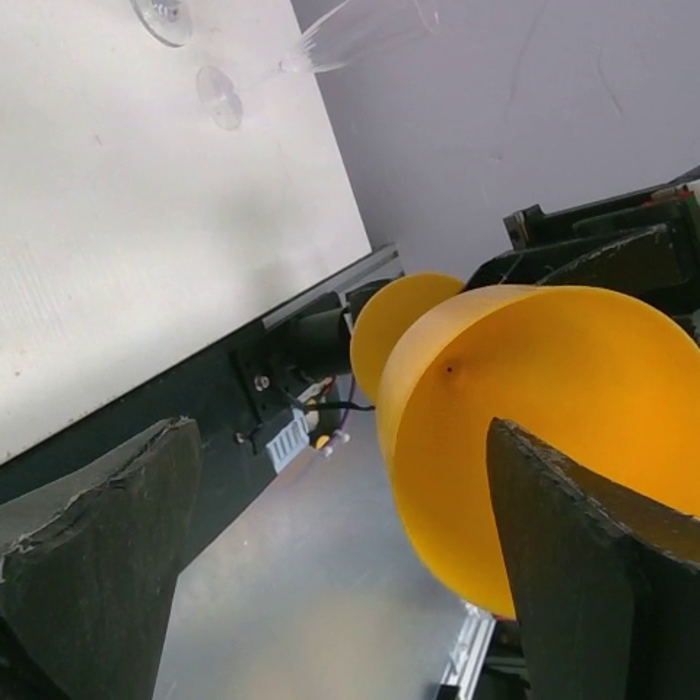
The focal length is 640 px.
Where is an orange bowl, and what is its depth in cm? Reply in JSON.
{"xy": [581, 394], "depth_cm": 18.4}
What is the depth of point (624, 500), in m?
0.095
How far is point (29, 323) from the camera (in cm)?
38.2
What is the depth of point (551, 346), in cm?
18.1
